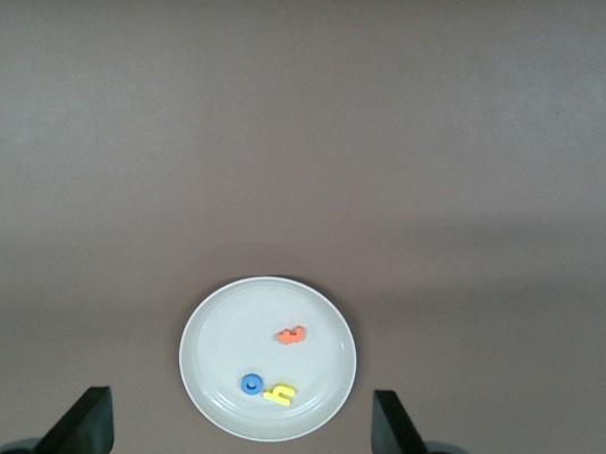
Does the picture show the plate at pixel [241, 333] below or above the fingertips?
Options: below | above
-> above
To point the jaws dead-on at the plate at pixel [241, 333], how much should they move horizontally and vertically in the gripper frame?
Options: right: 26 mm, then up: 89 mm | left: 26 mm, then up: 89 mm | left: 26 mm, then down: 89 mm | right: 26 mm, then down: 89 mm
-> left: 26 mm, then down: 89 mm
